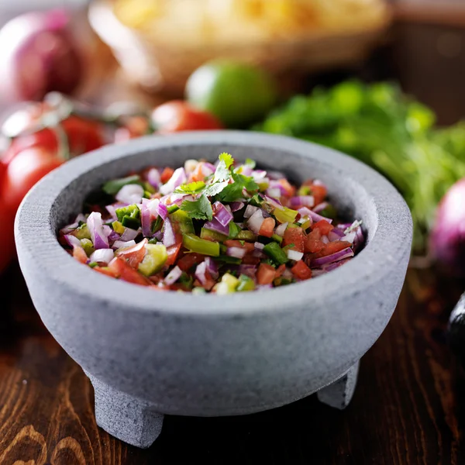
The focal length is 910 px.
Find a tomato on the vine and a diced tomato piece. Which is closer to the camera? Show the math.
Tomato on the vine: at (182, 118), depth ≈ 57.2 cm
Diced tomato piece: at (127, 272), depth ≈ 35.4 cm
Comparison: 35.4 < 57.2
Closer: diced tomato piece
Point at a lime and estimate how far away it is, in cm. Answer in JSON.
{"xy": [232, 91], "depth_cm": 61.9}
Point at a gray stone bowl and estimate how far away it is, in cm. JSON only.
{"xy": [213, 329], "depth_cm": 31.8}
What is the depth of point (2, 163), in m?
0.517
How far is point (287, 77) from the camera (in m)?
0.732
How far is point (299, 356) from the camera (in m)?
0.331
